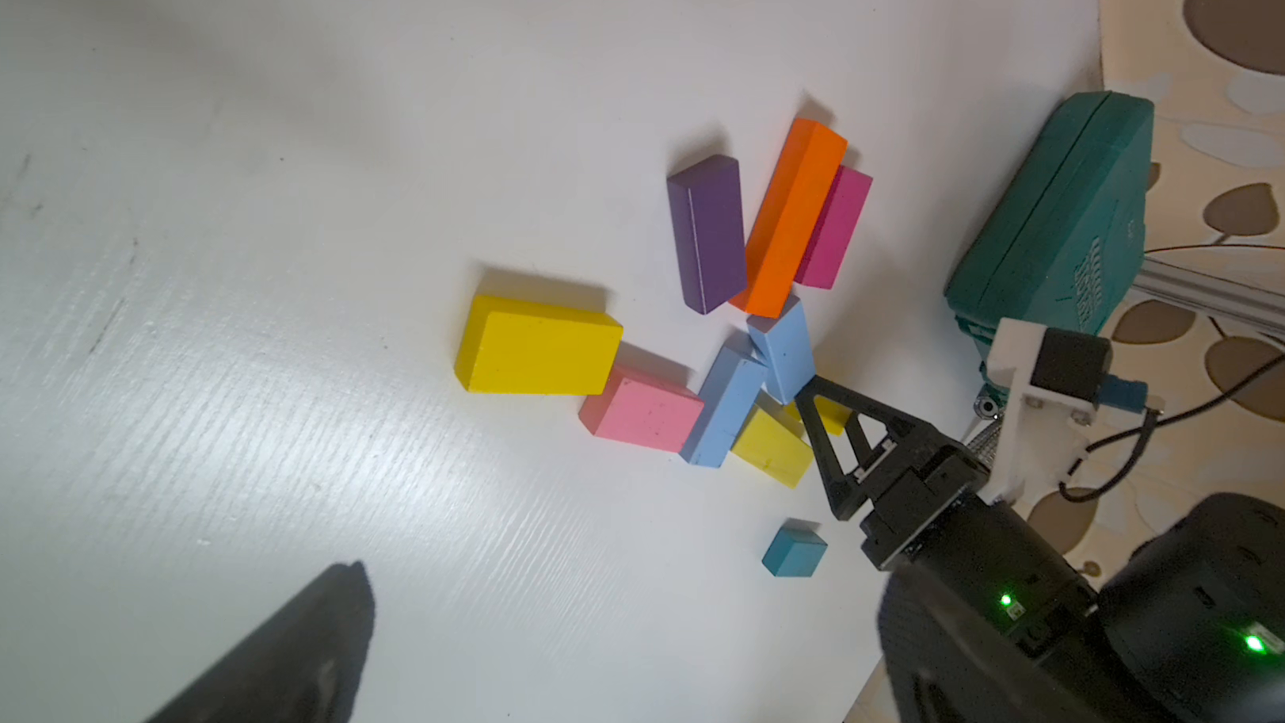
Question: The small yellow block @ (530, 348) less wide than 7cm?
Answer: Yes

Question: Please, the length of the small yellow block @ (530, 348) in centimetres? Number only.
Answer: 6

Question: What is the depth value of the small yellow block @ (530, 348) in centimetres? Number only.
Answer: 19

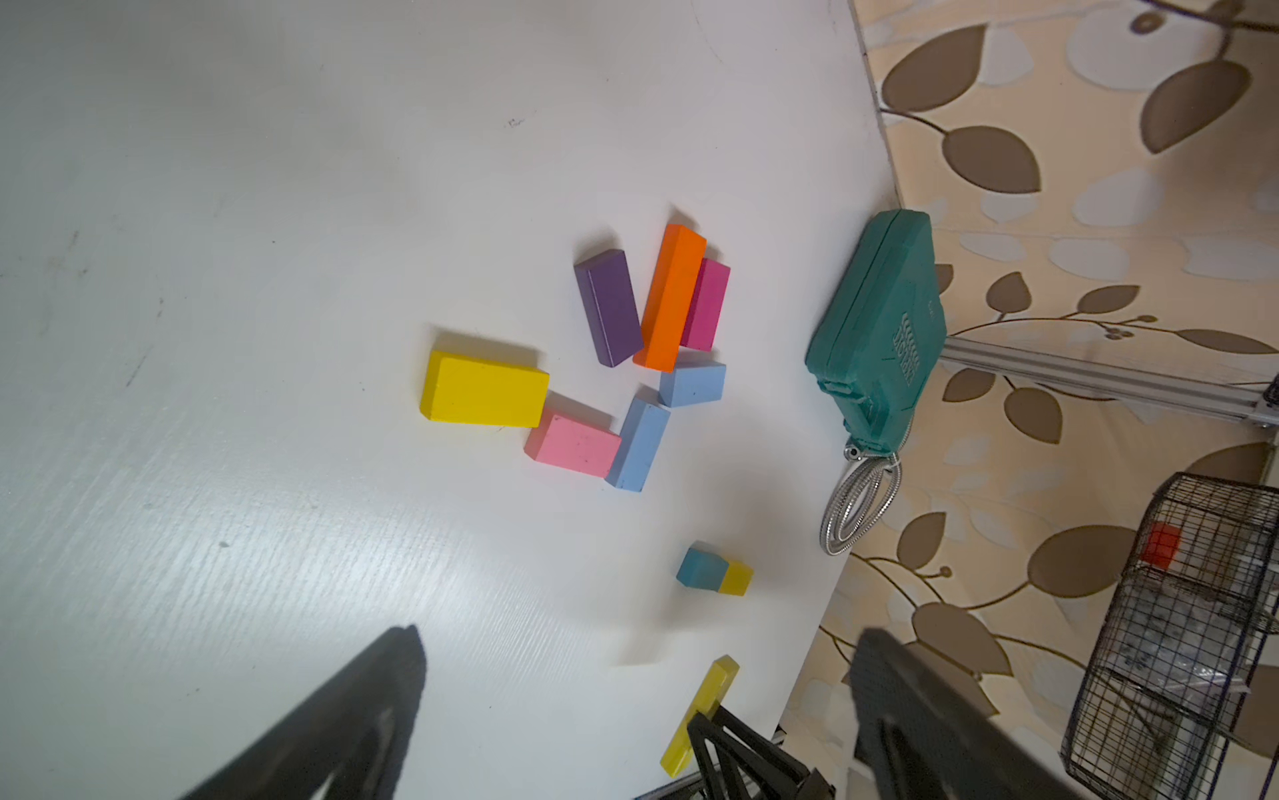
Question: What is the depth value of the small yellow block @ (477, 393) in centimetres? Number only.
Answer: 22

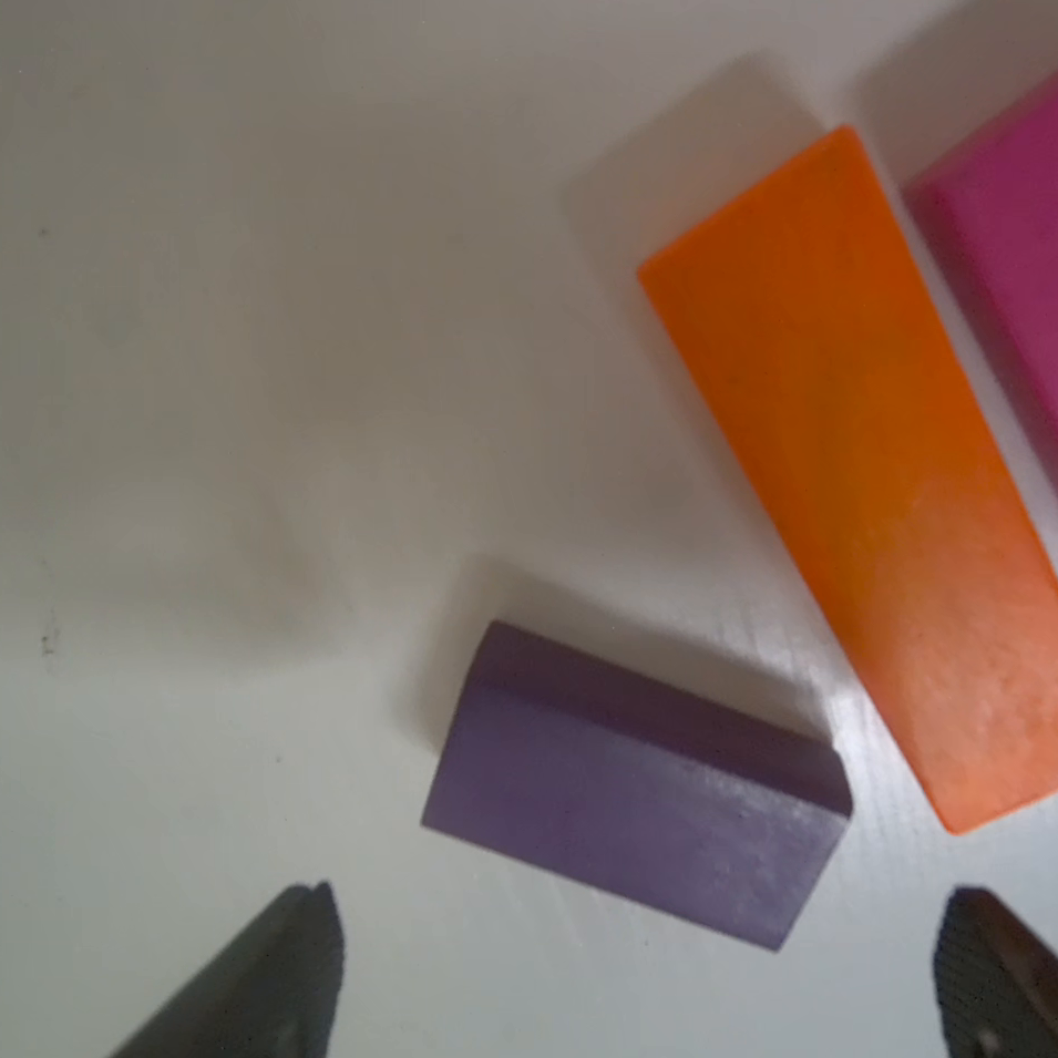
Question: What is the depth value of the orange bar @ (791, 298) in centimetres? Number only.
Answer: 9

